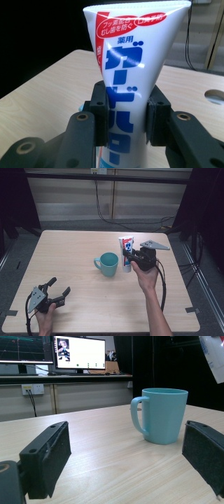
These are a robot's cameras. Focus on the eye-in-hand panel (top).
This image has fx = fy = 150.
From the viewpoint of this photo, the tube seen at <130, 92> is 0.073 meters away.
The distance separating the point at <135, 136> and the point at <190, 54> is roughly 1.525 meters.
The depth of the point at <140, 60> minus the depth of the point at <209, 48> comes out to -1.213 meters.
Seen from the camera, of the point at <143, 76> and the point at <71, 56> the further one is the point at <71, 56>.
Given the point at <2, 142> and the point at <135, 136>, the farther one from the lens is the point at <2, 142>.
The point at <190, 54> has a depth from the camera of 1.396 meters.
